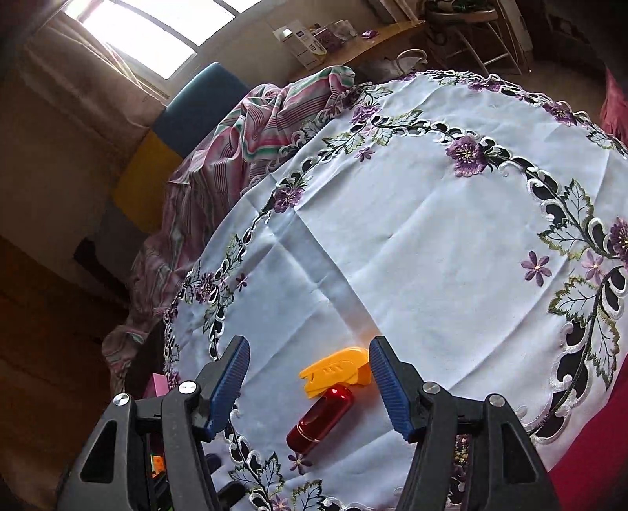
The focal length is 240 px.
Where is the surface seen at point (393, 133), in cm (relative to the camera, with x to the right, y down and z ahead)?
(12.1, -19.9, 28.5)

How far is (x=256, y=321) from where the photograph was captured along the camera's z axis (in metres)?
0.300

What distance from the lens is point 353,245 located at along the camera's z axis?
250 millimetres

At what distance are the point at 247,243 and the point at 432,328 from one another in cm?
31.3

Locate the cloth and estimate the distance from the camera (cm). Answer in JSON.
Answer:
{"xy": [431, 235], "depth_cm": 19.7}

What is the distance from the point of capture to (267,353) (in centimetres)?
26.4

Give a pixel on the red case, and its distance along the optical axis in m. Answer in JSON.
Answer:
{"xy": [320, 418], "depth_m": 0.164}

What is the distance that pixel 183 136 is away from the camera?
72.1 centimetres

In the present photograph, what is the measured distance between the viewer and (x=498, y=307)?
0.135m

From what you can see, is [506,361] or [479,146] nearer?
[506,361]

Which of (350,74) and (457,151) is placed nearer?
(457,151)

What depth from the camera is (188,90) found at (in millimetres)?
642

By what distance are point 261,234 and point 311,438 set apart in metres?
0.301

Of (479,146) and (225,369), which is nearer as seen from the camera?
(225,369)

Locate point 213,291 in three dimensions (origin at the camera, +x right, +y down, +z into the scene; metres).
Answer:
(-0.167, 0.030, 0.402)

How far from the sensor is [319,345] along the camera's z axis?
22.5 centimetres

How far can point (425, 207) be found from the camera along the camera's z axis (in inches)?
8.35

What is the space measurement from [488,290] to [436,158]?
16.4 centimetres

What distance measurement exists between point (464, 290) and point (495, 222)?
0.230 feet
